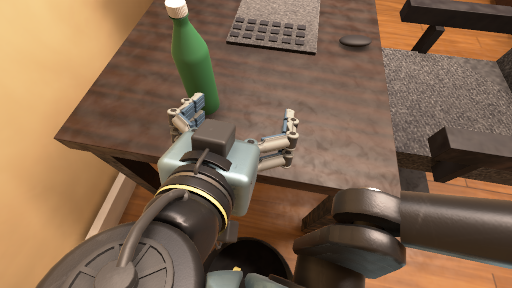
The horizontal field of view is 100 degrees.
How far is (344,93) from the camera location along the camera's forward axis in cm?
55.1

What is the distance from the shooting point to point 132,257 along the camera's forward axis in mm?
101

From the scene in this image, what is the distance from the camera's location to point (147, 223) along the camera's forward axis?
0.376 ft

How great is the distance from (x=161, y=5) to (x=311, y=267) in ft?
2.89

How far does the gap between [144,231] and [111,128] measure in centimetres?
46.7

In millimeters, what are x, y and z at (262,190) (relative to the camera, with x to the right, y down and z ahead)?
(35, 253, 1184)

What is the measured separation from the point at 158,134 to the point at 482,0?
319.2cm

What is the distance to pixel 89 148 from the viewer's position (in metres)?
0.50

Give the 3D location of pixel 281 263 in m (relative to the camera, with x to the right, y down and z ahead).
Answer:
(0.119, 0.557, 1.013)

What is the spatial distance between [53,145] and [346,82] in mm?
988

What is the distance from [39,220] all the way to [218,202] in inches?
38.21

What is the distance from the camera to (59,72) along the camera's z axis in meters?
0.75

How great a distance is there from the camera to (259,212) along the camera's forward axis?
1.13 m

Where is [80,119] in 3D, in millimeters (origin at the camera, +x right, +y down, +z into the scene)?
(-409, -57, 507)

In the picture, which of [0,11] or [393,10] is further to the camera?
[393,10]

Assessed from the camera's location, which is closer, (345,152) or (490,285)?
(345,152)

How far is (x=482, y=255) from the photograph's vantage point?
5.9cm

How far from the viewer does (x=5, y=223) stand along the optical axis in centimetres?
66.3

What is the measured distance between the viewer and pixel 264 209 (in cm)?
113.6

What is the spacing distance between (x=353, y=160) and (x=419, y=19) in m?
0.69

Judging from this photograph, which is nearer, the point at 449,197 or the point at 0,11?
the point at 449,197

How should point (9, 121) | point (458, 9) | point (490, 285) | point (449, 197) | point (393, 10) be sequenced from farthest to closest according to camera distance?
point (393, 10)
point (490, 285)
point (458, 9)
point (9, 121)
point (449, 197)

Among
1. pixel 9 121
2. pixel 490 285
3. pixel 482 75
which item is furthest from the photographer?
pixel 490 285
